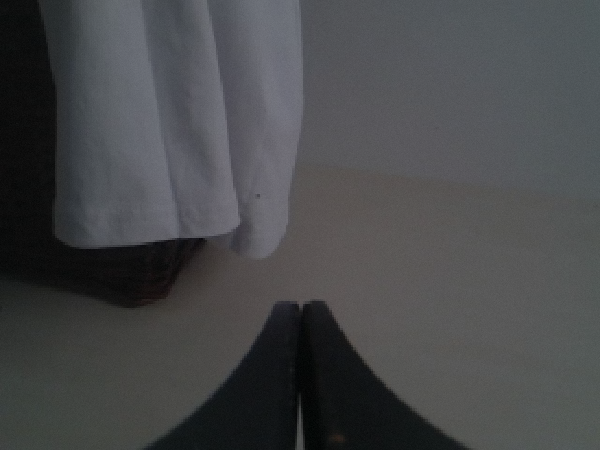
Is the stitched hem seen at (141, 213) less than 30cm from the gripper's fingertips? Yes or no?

yes

